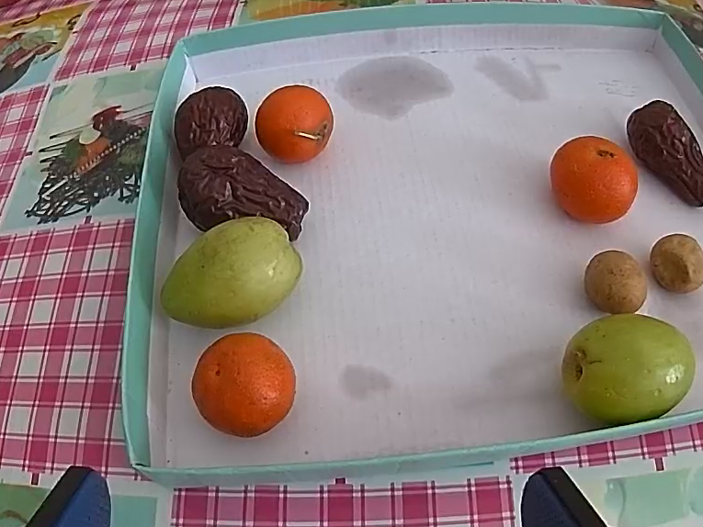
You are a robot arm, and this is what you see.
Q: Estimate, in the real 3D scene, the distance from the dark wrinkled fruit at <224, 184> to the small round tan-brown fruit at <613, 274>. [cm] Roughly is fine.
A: About 16 centimeters
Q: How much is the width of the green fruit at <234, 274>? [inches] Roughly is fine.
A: About 2 inches
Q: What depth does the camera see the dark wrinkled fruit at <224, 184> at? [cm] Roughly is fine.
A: About 22 centimeters
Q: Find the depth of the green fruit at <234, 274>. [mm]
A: About 193 millimeters
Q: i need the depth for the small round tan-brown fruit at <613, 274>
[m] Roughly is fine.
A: About 0.19 meters
